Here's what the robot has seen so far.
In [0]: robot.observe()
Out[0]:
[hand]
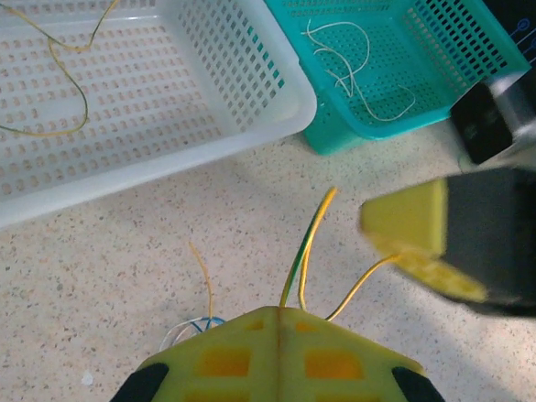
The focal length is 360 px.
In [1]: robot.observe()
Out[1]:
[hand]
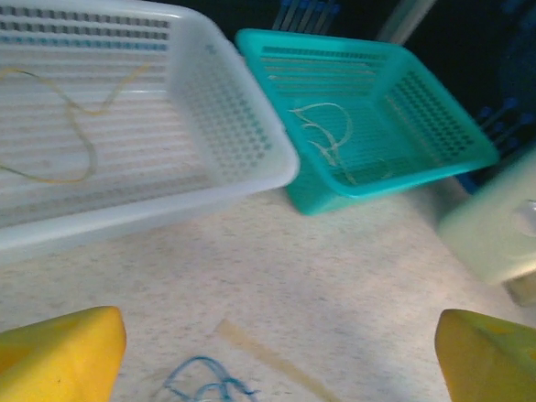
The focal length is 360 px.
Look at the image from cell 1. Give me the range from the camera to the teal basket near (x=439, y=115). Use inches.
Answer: About 22.7 in.
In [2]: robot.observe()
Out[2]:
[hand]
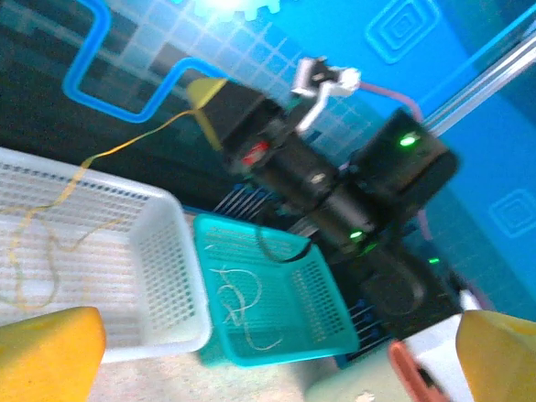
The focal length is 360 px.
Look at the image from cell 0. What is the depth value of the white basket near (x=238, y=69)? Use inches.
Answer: About 13.8 in.
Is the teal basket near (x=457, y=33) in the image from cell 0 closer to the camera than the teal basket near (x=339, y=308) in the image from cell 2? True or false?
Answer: True.
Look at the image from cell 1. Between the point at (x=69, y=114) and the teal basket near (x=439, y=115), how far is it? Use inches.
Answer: About 21.1 in.
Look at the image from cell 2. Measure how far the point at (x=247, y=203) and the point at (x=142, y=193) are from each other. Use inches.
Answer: About 13.4 in.
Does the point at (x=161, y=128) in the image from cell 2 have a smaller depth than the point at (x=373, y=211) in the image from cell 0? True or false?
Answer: False.
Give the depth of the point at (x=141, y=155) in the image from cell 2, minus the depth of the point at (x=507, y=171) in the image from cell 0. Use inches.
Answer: 19.3 in.
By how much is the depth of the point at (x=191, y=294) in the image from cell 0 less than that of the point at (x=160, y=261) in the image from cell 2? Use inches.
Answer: 10.1 in.
